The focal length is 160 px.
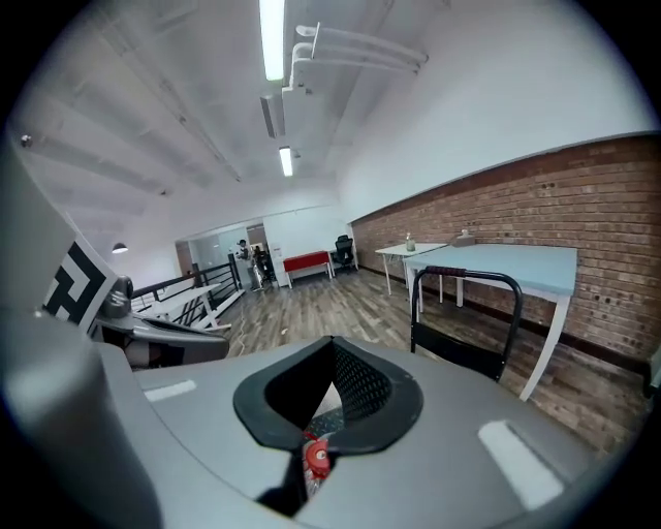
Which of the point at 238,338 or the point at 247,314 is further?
the point at 247,314

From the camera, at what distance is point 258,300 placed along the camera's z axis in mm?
3361

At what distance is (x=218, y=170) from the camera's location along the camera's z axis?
3346mm

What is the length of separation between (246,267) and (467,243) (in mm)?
5160

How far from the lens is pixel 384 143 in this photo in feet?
6.542

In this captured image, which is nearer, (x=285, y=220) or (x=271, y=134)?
(x=271, y=134)

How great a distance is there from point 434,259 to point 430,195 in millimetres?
1101

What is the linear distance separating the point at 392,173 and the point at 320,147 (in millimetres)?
2054

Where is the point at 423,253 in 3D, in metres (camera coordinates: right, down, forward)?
(0.841, -0.082, 1.310)

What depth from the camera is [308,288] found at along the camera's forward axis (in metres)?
3.613

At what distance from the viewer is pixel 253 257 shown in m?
4.493

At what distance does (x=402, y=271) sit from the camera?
8.677ft

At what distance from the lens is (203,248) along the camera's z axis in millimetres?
4351

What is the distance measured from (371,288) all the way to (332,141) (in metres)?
3.242

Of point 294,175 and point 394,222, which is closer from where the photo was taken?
point 394,222

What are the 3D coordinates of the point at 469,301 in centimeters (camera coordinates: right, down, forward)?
(154.3, 43.6, 139.3)

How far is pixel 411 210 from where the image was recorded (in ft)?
6.774

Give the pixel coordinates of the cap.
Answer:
[315,455]
